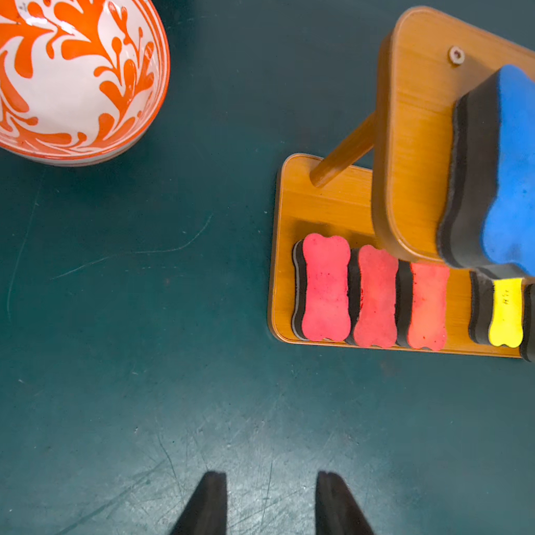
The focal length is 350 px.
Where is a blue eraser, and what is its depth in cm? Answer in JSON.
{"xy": [498, 228], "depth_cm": 11.9}
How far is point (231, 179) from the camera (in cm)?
25.8
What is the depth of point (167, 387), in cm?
23.6
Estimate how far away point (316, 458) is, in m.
0.266
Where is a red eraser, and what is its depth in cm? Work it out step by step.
Pixel: (321, 322)
Edges: (321, 340), (322, 236)
Size in pixels = sqrt((322 - 321)^2 + (340 - 236)^2) = 104 px
Physical size: about 6.9 cm
Depth = focal length * physical size / size in pixels = 350 * 6.9 / 104 = 23.2 cm
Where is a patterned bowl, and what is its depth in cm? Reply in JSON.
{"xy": [47, 67], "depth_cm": 21.0}
